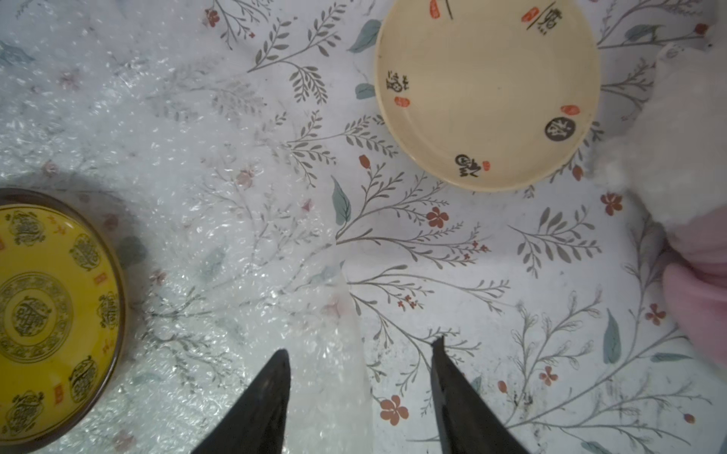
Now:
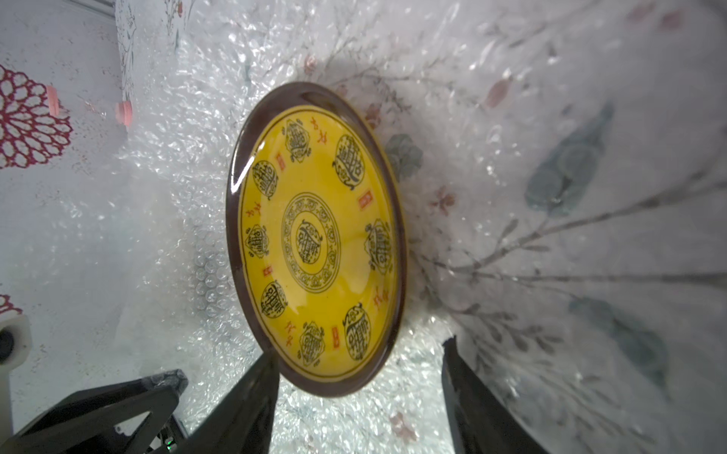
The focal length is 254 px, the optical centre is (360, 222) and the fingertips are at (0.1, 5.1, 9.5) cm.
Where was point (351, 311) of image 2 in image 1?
[79, 365]
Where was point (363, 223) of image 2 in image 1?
[97, 294]
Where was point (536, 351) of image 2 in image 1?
[204, 349]
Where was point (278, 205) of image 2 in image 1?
out of view
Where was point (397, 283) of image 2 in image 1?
[119, 332]
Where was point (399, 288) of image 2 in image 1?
[121, 334]
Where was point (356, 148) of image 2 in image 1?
[94, 243]
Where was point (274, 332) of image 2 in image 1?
out of view
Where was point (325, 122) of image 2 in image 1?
[64, 221]
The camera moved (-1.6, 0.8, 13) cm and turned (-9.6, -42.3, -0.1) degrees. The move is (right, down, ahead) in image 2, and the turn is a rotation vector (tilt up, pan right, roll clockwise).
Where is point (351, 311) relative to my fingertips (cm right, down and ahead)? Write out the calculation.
In image 1: (79, 365)
Lens distortion: small, but non-square pixels can throw off triangulation
Depth ≈ 12.6 cm
Right of the camera ≈ -0.5 cm
Down from the camera ≈ 4.1 cm
From the fingertips = (right, down, depth) − fingertips = (-0.5, 4.1, 12.6) − (0.1, 5.1, 9.5) = (-0.6, -1.0, 3.1) cm
Is that point where the fingertips would close? no
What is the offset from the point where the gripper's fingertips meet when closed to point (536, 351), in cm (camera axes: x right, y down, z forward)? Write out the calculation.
In image 1: (204, 349)
Lens distortion: small
With the camera's turn undone = (204, 349) rotated by (9.6, 42.3, 0.1) degrees = (411, 286)
Parallax in x = 411 − 536 = -125 px
Pixels from centre = 411 − 360 = 51 px
Depth = (focal length × move right − pixels from centre × move ahead) ÷ parallax = (254 × (-1.6) − 51 × 13) ÷ (-125) = (-406.4 − 663) ÷ (-125) = -1069.4 ÷ (-125) = 8.6 cm
Right of the camera ≈ 6.0 cm
Down from the camera ≈ 4.1 cm
From the fingertips = (right, down, depth) − fingertips = (6.0, 4.1, 8.6) − (0.1, 5.1, 9.5) = (5.9, -1.0, -0.9) cm
Is that point where the fingertips would close? no
